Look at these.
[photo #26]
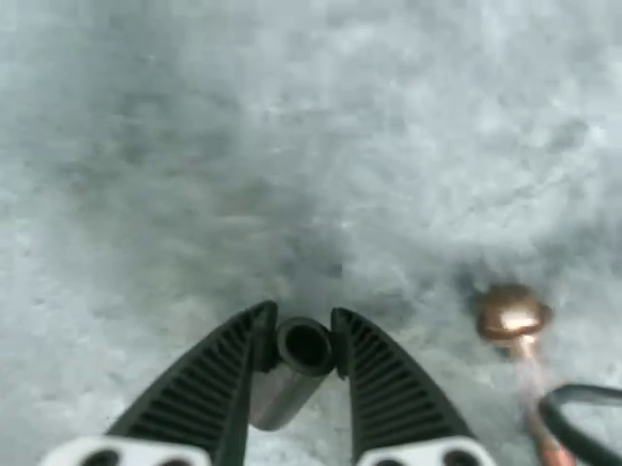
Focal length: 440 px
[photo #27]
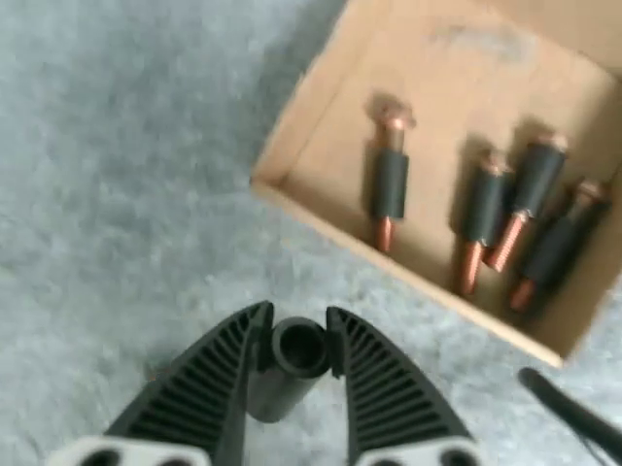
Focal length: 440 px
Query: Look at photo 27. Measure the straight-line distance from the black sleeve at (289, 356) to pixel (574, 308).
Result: Approximately 0.144 meters.
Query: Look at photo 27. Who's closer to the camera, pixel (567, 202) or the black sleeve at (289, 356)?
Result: The black sleeve at (289, 356).
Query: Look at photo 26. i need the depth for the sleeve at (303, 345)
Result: Approximately 0.125 meters.
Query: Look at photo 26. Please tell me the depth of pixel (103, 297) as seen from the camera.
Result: Approximately 0.176 meters.
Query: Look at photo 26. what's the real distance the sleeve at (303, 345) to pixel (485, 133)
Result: Approximately 0.080 meters.
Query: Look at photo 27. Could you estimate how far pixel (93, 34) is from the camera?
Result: Approximately 0.261 meters.
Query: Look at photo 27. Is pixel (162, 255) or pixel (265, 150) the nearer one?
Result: Pixel (265, 150).
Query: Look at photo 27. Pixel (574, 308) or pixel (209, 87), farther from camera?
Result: Pixel (209, 87).
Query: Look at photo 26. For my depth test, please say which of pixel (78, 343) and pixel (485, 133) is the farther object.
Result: Pixel (78, 343).
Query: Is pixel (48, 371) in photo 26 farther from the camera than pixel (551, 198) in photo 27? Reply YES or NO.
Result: NO.
